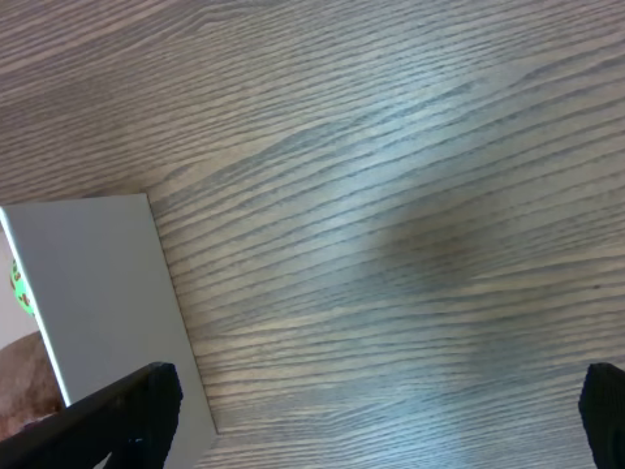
From where the picture was taken, the box at (81, 242) is about 22.5 cm away.
Measured against the claw, the box at (81, 242) lies left.
